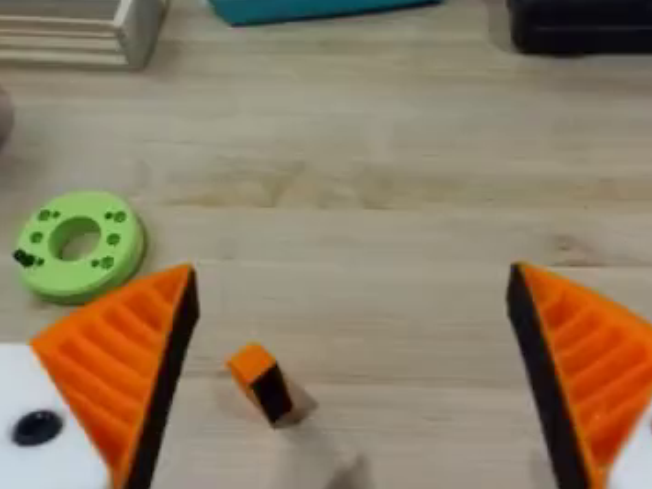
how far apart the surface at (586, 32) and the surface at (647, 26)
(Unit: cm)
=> 4.8 cm
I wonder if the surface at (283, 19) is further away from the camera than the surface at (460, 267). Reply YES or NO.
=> YES
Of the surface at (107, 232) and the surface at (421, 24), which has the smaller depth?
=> the surface at (107, 232)
